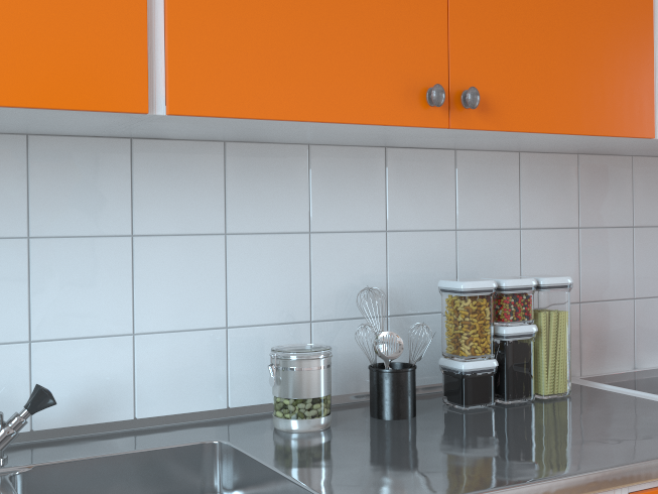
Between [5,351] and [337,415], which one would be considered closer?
[5,351]

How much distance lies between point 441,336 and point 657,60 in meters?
0.73

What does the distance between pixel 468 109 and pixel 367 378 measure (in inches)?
25.6

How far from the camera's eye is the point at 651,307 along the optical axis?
7.65ft

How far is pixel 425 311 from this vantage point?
2004mm

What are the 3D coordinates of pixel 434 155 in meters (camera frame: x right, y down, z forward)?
(0.24, -0.21, 2.01)

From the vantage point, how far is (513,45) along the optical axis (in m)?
1.66

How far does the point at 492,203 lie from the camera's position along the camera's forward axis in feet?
6.85

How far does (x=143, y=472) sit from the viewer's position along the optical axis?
1.54 meters

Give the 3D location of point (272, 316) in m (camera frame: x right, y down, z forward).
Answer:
(-0.12, 0.14, 1.83)

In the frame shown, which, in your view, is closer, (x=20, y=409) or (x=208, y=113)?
(x=208, y=113)

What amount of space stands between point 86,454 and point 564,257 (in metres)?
1.24

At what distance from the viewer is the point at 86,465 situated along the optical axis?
1.49 metres

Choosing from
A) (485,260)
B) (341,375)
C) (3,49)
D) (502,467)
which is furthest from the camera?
(485,260)

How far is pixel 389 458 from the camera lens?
145 centimetres

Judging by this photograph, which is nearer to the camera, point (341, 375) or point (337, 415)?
point (337, 415)

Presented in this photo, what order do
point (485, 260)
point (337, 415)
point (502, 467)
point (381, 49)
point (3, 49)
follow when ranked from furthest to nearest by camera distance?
point (485, 260) → point (337, 415) → point (381, 49) → point (502, 467) → point (3, 49)

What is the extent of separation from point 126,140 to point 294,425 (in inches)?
24.3

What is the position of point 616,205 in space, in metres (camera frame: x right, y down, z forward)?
(0.74, -0.11, 2.27)

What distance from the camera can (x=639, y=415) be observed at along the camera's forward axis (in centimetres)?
173

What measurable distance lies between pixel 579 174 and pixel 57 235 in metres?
1.27

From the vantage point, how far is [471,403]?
5.93ft

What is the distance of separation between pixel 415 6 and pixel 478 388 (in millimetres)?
771
